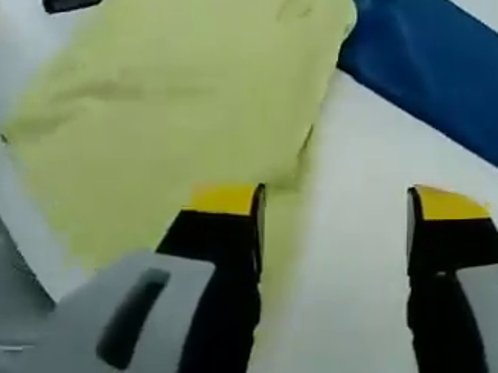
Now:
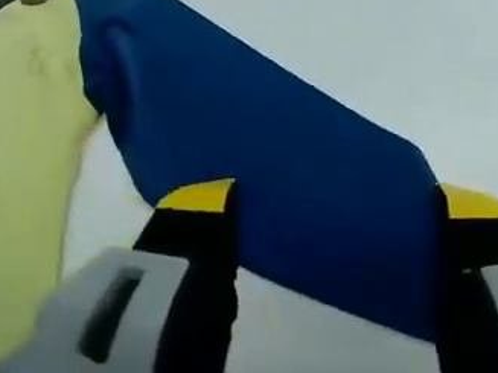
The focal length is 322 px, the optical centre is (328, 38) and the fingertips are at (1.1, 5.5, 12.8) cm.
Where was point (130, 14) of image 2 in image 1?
out of view
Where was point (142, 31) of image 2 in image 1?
[410, 9]
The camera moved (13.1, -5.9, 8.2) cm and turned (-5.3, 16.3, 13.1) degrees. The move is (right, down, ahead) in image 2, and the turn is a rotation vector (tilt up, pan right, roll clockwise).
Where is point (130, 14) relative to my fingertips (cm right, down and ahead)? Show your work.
Match in image 1: out of view, so can't triangulate
Depth ≈ 23.3 cm
Right of the camera ≈ -16.6 cm
Down from the camera ≈ -2.0 cm
From the fingertips = (right, down, depth) - fingertips = (-16.6, -2.0, 23.3) - (1.1, 5.5, 12.8) = (-17.7, -7.5, 10.5) cm
Between the fingers? no
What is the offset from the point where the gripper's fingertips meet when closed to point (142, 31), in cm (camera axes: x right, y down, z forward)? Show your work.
Match in image 1: (410, 9)
Lens distortion: too large to triangulate
Depth ≈ 22.1 cm
Right of the camera ≈ -14.5 cm
Down from the camera ≈ -0.6 cm
From the fingertips = (right, down, depth) - fingertips = (-14.5, -0.6, 22.1) - (1.1, 5.5, 12.8) = (-15.6, -6.1, 9.3) cm
Between the fingers? no
